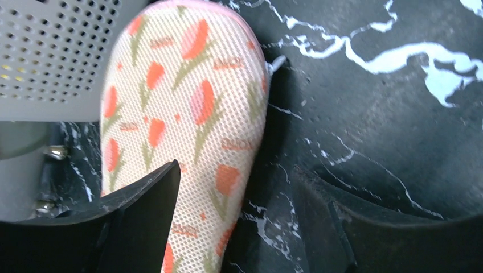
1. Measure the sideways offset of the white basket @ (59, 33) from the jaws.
left: 6.5 inches
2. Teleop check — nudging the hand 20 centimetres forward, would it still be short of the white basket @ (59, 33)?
no
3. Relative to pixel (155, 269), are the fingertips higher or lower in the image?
higher
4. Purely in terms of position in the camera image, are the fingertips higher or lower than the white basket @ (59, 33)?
lower
